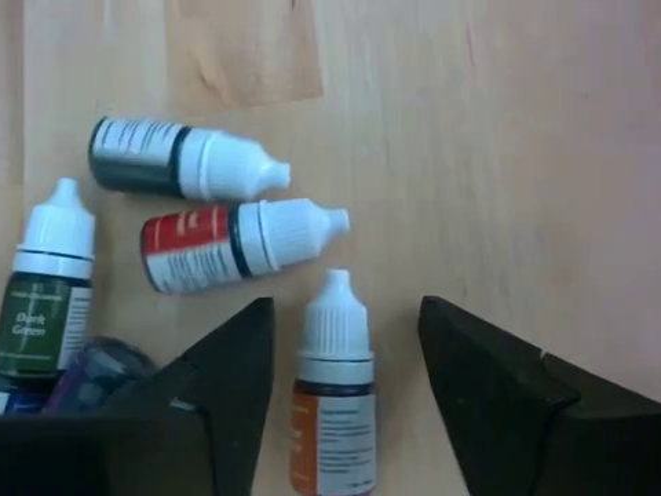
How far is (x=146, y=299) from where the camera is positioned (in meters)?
0.11

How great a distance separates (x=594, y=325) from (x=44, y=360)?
0.420 ft

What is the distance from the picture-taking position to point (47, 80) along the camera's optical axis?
0.412ft

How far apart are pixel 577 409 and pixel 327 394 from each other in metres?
0.05

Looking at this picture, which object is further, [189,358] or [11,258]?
[11,258]

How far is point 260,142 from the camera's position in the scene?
0.12 metres

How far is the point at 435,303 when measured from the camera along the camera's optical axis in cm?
10.2

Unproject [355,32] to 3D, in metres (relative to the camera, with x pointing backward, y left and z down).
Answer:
(-0.123, -0.007, -0.059)

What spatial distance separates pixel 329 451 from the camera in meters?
0.09

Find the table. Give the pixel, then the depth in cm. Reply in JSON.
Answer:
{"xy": [537, 126], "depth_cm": 11.7}

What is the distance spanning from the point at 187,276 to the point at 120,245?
0.03 metres

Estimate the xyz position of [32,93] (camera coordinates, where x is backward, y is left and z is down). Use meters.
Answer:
(-0.125, 0.086, -0.045)

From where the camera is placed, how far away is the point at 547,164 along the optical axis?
0.378 ft

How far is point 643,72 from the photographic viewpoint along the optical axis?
0.385 ft

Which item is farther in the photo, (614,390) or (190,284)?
(190,284)

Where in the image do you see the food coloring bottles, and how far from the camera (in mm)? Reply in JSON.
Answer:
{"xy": [244, 239], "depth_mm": 100}

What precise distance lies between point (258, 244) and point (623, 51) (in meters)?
0.11

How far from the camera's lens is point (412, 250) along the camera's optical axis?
0.11 metres

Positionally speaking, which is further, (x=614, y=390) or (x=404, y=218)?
(x=404, y=218)
